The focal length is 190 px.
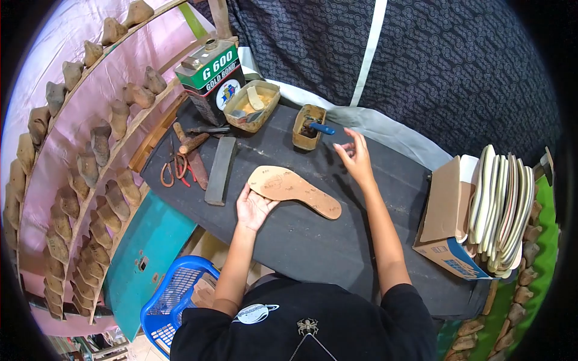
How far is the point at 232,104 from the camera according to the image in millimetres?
539

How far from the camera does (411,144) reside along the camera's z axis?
2.184 feet

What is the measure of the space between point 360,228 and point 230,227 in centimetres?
33.7

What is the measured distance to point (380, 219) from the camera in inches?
14.13

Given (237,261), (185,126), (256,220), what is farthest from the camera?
(185,126)

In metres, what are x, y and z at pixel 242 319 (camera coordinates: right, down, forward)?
(-0.058, 0.196, 0.206)

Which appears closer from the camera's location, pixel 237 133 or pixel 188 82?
pixel 188 82

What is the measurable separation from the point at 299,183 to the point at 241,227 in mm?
175

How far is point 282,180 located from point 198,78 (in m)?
0.34

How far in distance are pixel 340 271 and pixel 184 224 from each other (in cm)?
65.2

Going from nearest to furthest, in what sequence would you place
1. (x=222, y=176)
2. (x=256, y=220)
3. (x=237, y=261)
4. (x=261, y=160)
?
1. (x=237, y=261)
2. (x=256, y=220)
3. (x=222, y=176)
4. (x=261, y=160)

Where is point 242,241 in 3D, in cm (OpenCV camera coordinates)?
(-9.5, 13.8, 40.4)

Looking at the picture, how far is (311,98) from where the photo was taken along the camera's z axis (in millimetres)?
698

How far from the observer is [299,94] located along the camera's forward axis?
707 mm

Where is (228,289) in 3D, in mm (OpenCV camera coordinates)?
(-122, 240, 348)

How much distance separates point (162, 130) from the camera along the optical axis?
23.16 inches

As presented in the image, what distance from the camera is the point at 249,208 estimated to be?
0.43 meters

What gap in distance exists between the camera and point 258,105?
1.943 feet

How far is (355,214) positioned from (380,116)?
452 mm

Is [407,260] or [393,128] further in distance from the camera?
[393,128]

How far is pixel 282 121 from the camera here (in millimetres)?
577

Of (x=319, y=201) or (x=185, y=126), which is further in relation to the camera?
(x=185, y=126)

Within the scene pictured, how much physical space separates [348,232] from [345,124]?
0.52m
